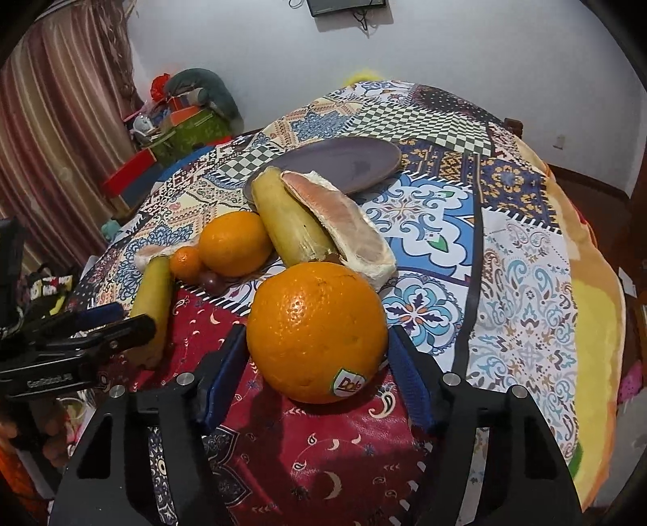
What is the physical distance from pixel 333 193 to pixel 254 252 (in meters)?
0.076

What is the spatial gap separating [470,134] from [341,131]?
0.234 metres

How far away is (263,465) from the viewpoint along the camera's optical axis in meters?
0.090

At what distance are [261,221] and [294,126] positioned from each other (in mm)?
362

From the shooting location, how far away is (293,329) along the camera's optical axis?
9.1cm

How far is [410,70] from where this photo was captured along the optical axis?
37.35 inches

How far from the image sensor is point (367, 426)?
0.101 meters

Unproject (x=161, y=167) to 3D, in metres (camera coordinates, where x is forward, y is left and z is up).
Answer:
(0.973, 0.750, 0.486)

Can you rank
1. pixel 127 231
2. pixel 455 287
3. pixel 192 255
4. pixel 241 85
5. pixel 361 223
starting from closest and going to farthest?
1. pixel 455 287
2. pixel 361 223
3. pixel 192 255
4. pixel 127 231
5. pixel 241 85

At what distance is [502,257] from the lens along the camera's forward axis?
0.514ft

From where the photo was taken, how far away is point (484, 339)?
0.121m

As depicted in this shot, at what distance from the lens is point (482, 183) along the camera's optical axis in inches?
8.83

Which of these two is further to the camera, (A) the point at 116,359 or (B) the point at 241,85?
(B) the point at 241,85

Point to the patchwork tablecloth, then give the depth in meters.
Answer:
(522,259), 0.153 meters

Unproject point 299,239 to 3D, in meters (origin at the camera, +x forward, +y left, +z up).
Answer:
(0.164, 0.011, 0.019)

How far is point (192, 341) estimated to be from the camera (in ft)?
0.521

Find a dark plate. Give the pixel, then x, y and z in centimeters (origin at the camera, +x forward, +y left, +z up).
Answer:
(344,162), at (29.6, -3.5, 13.3)

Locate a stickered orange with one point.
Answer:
(318, 332)

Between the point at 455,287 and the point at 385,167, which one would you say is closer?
the point at 455,287

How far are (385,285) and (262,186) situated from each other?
4.79 inches
